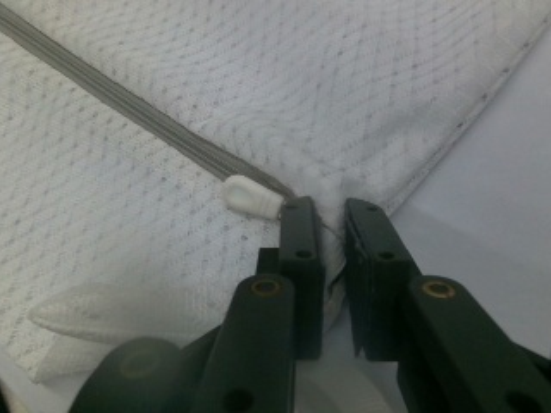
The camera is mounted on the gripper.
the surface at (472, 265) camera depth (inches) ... 4.4
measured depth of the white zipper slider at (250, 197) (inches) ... 3.9
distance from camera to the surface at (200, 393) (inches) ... 1.9
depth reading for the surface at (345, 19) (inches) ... 5.5
